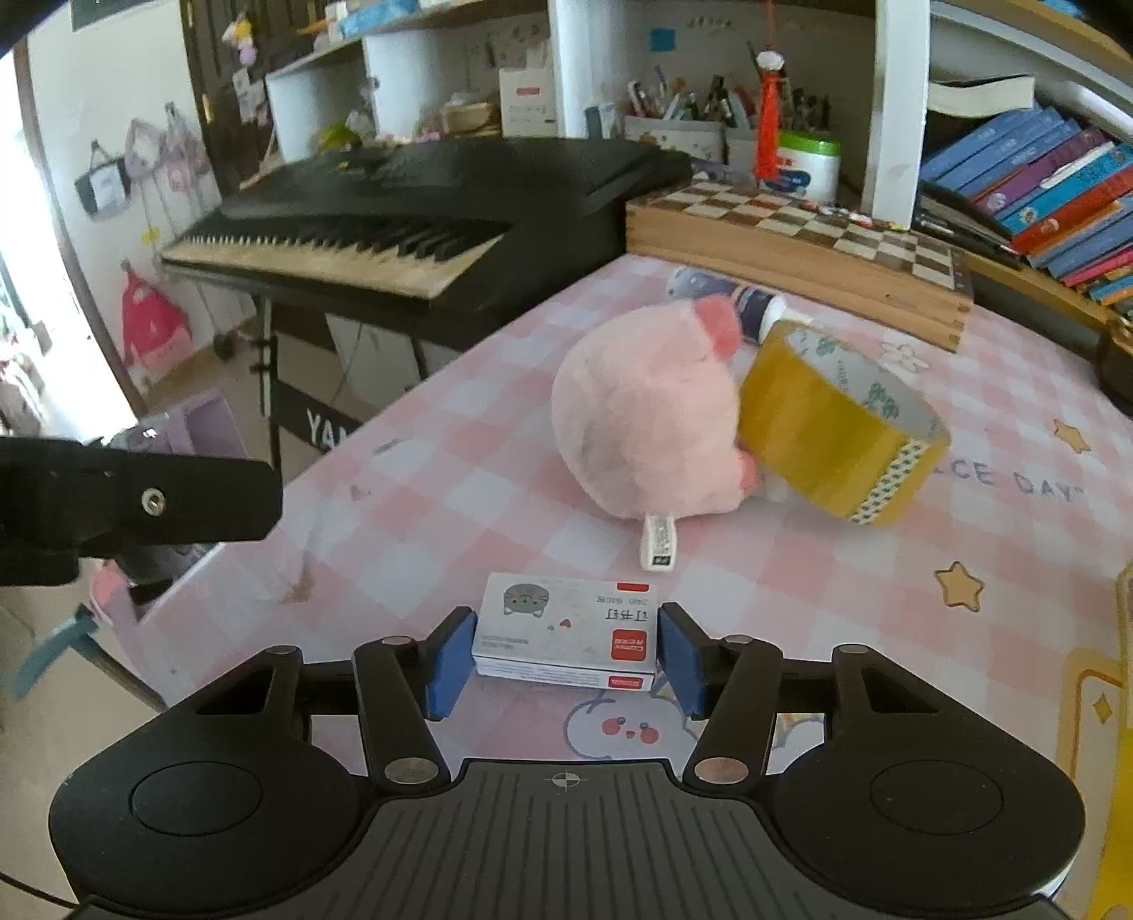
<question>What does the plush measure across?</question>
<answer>about 7 cm</answer>
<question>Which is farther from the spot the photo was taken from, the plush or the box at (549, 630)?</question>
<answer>the plush</answer>
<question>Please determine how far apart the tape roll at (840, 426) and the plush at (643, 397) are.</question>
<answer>about 7 cm</answer>
